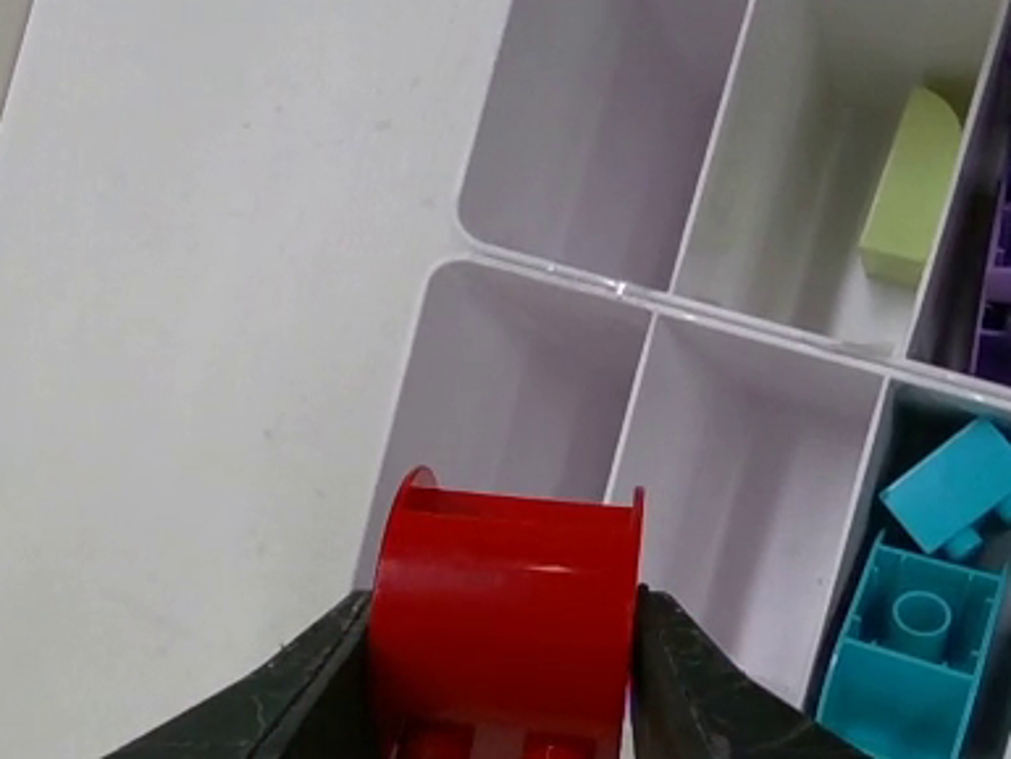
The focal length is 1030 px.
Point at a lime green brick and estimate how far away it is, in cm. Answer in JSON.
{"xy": [896, 242], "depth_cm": 28.8}
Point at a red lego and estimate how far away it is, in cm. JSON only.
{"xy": [505, 597], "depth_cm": 12.7}
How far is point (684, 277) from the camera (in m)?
0.234
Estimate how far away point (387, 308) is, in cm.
39.1
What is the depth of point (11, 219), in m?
0.469
